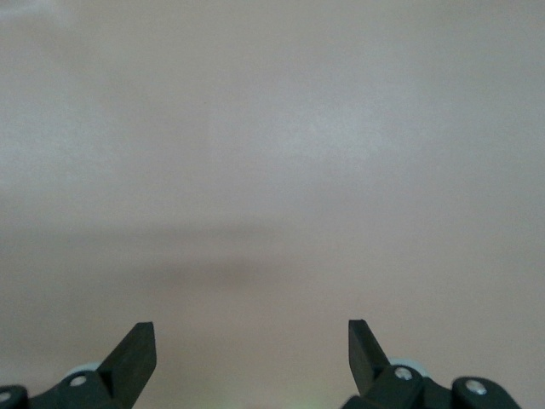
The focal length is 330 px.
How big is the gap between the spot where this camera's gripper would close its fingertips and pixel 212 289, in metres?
0.530

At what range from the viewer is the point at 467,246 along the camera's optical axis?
2.134 ft

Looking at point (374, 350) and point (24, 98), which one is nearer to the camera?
point (374, 350)

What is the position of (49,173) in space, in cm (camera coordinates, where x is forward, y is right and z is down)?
(65.3, -45.0, -6.5)

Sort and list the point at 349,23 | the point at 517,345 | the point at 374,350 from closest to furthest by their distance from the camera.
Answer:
1. the point at 374,350
2. the point at 349,23
3. the point at 517,345

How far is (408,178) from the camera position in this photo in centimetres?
64.0

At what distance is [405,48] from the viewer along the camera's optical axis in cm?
61.8

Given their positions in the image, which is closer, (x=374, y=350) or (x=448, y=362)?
(x=374, y=350)

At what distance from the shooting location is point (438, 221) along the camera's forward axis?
64.7 cm

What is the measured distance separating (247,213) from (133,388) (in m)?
0.526

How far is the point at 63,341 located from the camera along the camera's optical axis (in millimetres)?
686

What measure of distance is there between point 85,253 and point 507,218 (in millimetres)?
849

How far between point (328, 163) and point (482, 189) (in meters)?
0.307

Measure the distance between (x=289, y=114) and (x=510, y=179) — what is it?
44.8 centimetres

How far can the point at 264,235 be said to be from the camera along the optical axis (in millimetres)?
657

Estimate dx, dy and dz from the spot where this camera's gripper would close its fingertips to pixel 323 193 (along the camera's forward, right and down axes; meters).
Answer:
(0.483, 0.106, -0.083)

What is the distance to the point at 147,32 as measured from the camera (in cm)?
62.5

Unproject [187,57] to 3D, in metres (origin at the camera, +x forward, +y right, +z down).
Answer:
(0.628, -0.166, -0.284)

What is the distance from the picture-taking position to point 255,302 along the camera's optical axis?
2.199ft

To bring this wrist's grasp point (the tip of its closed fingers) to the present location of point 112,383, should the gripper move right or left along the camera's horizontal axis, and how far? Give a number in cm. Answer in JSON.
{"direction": "left", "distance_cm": 4.7}

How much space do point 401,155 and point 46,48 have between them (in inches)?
28.23

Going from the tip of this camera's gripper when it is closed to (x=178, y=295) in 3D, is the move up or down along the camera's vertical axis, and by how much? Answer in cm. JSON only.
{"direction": "down", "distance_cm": 12.3}

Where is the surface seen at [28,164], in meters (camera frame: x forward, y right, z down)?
(0.652, -0.492, -0.084)

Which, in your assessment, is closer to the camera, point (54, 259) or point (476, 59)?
point (476, 59)

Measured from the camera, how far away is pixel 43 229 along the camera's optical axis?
66.4 centimetres

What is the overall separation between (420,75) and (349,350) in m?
0.604

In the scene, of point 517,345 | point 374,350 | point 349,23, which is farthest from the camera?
point 517,345
